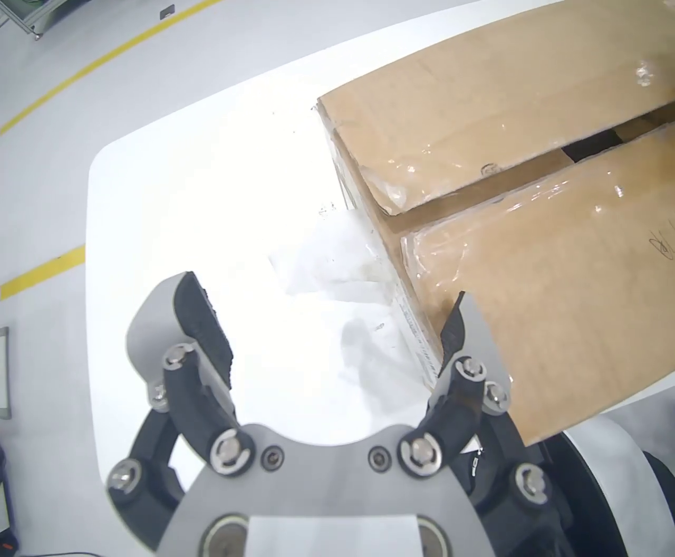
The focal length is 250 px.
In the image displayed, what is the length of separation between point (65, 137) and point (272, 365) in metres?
2.204

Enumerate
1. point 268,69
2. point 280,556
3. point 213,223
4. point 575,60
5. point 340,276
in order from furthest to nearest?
point 268,69
point 213,223
point 340,276
point 575,60
point 280,556

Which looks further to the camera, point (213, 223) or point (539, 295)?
point (213, 223)

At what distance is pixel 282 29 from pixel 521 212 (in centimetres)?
179.8

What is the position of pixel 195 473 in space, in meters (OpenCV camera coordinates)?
(-0.164, 0.238, 0.296)

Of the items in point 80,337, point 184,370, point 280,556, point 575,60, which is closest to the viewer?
point 280,556

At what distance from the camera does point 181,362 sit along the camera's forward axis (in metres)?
0.076

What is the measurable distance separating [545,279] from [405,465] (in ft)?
0.401

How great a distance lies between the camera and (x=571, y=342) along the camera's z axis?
116 mm

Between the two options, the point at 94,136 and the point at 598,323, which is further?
the point at 94,136

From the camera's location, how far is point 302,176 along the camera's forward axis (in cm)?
35.1

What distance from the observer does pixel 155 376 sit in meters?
0.080

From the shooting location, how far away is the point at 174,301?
8.7cm

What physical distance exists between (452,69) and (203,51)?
186.2 cm

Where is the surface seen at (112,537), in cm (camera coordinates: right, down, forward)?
(-87.3, 104.0, 87.8)

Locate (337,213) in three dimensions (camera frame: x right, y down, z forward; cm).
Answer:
(1.3, -8.9, 33.1)

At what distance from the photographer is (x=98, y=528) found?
89.4 cm

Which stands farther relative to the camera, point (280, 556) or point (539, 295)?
point (539, 295)

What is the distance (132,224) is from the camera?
392 millimetres

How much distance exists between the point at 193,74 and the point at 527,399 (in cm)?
191.5

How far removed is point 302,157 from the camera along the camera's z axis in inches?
14.07

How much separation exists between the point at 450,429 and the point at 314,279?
26.1cm

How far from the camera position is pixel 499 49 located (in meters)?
0.155
